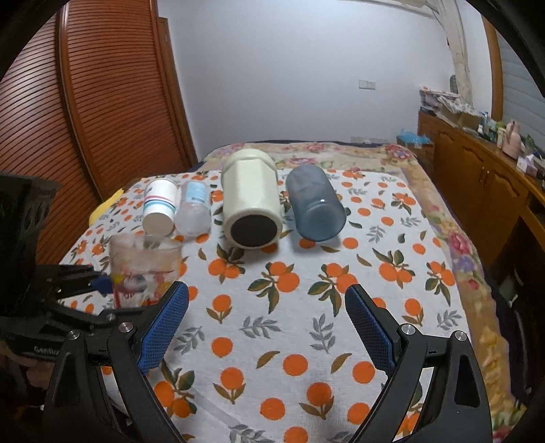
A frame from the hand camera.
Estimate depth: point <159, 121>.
104 centimeters.
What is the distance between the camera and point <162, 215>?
29 centimeters.
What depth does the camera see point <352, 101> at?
169 centimeters.
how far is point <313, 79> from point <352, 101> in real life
44 centimeters.
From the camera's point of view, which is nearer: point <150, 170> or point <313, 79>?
Point <150, 170>.
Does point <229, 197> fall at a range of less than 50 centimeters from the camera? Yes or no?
Yes.
